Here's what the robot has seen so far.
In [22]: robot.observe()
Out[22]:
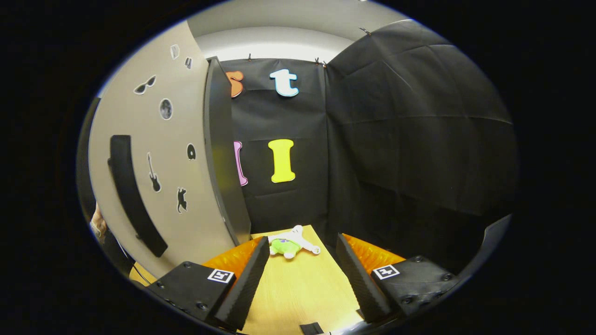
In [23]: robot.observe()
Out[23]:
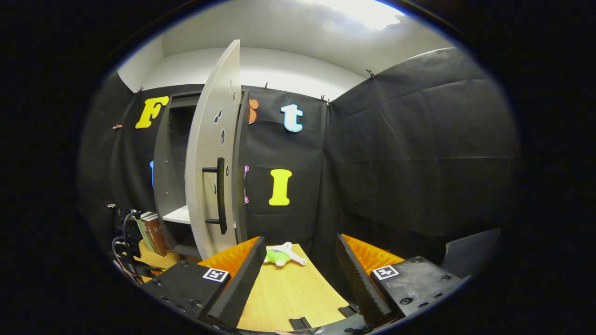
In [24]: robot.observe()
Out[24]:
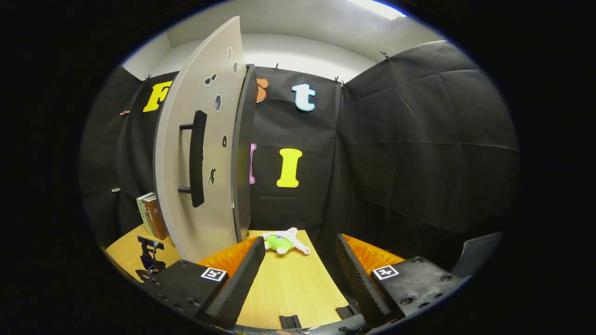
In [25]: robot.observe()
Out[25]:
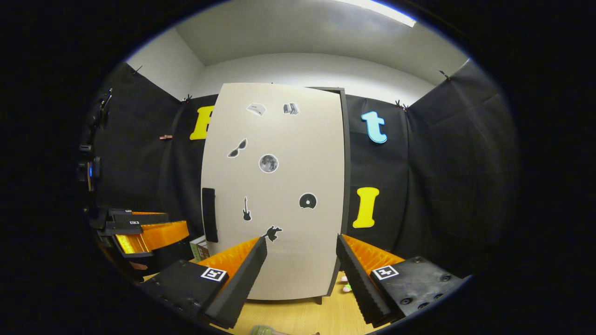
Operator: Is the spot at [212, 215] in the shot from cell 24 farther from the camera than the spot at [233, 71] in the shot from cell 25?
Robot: no
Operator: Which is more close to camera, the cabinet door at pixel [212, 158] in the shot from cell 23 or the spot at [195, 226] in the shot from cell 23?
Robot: spot at [195, 226] in the shot from cell 23
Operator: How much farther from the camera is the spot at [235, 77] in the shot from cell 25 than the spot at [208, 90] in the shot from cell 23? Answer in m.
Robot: 0.793
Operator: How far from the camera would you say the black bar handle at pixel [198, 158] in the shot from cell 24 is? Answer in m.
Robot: 0.156
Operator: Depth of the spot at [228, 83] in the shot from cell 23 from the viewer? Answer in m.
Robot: 0.260
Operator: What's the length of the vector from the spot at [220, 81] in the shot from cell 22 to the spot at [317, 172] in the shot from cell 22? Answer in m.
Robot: 0.778
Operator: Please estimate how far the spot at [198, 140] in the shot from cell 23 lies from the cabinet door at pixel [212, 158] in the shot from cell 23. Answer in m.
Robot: 0.078
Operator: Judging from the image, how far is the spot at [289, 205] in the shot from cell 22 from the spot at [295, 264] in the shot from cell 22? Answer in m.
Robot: 0.466
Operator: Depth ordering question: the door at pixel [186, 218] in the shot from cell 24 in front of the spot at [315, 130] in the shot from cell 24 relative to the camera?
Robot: yes
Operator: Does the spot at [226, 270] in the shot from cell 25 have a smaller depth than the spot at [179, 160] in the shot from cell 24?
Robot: yes
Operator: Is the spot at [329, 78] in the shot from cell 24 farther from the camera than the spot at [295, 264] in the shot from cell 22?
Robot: yes
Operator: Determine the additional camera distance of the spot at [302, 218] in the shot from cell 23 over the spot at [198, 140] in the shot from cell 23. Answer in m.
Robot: 0.898
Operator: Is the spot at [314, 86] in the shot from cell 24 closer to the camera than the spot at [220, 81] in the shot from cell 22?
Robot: no
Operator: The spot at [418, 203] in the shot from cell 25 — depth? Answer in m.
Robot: 0.662
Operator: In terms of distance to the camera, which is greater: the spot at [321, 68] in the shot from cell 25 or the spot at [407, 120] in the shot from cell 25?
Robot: spot at [321, 68] in the shot from cell 25
